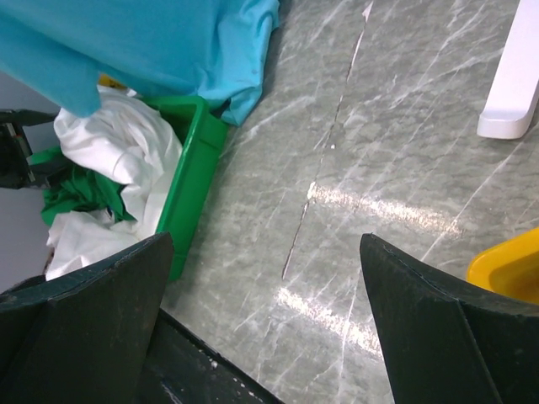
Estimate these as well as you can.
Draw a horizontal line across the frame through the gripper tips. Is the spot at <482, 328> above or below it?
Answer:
Below
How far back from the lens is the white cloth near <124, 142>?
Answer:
43.7 cm
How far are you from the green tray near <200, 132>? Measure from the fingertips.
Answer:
29.0 cm
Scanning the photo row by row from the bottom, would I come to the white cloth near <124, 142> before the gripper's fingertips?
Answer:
No
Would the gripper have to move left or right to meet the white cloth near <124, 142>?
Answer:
Left
